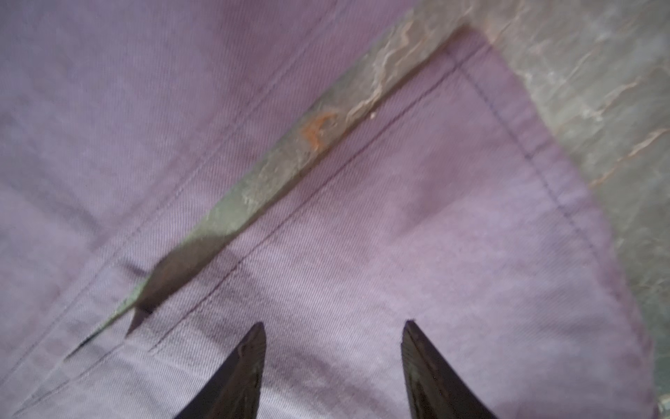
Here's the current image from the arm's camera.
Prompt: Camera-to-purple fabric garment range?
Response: Approx. 0.119 m

